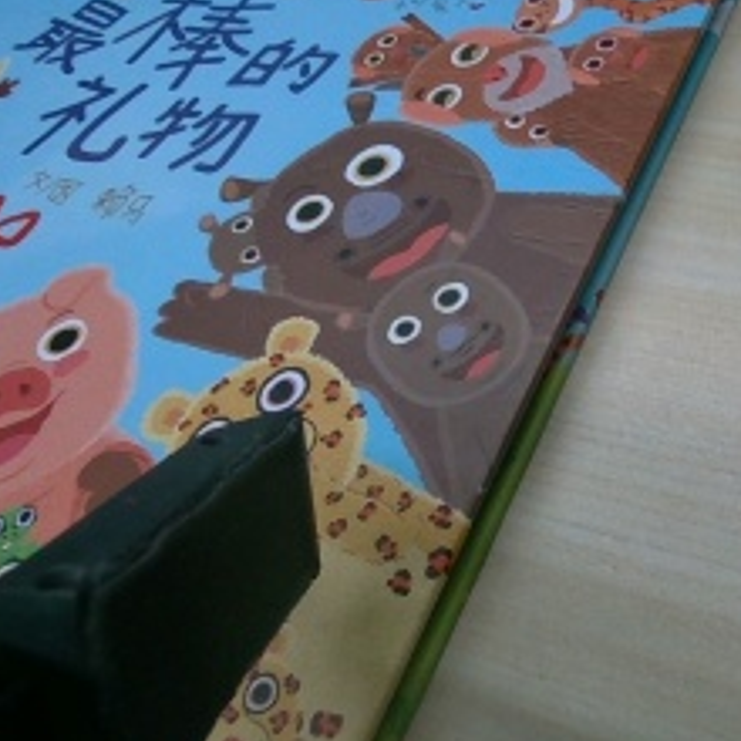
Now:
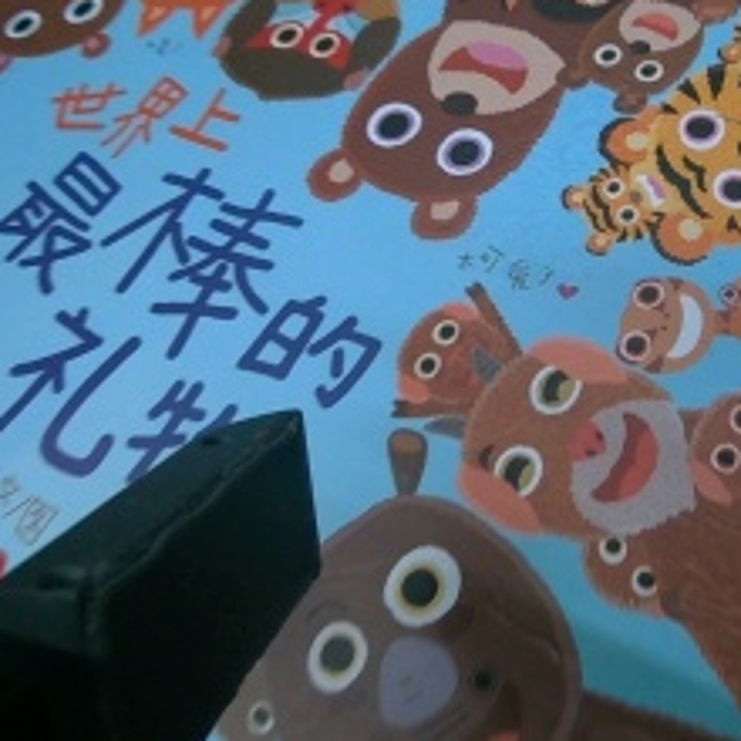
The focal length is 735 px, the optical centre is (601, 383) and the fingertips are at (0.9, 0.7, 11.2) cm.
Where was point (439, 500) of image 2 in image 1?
[385, 121]
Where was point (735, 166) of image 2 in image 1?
out of view
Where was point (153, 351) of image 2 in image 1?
[158, 89]
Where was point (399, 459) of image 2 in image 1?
[354, 107]
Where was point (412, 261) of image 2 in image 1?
[360, 11]
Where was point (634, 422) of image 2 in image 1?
[528, 59]
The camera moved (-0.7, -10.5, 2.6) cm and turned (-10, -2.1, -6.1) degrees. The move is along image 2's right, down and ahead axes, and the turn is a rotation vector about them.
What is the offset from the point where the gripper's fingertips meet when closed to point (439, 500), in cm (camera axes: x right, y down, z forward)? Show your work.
In image 1: (385, 121)
Lens distortion: small
Without the rotation = (385, 121) rotated by (10, 2.1, 6.1) degrees = (435, -54)
Parallax in y = -54 - 500 = -554 px
Pixels from centre = -54 - 383 = -437 px
Depth = (focal length * move down - pixels from centre * move ahead) / parallax = (735 * (-10.5) - (-437) * 2.6) / (-554) = (-7717.5 - (-1136.2)) / (-554) = -6581.3 / (-554) = 11.9 cm
Right of the camera = (x - centre x) * depth / focal length = (439 - 601) * 11.9 / 735 = -2.6 cm
Down from the camera = (y - centre y) * depth / focal length = (500 - 383) * 11.9 / 735 = 1.9 cm
Offset = (right, down, depth) - fingertips = (-2.6, 1.9, 11.9) - (0.9, 0.7, 11.2) = (-3.5, 1.2, 0.7) cm
If I closed now, would that point be between the fingertips? maybe
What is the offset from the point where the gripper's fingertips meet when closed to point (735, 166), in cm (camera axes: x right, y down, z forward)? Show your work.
In image 1: out of view, so can't triangulate
Estimated depth: about 13.6 cm
Right of the camera = (x - centre x) * depth / focal length = (735 - 601) * 13.6 / 735 = 2.5 cm
Down from the camera = (y - centre y) * depth / focal length = (166 - 383) * 13.6 / 735 = -4.0 cm
Offset = (right, down, depth) - fingertips = (2.5, -4.0, 13.6) - (0.9, 0.7, 11.2) = (1.6, -4.7, 2.4) cm
If I closed now, would that point be between the fingertips? no
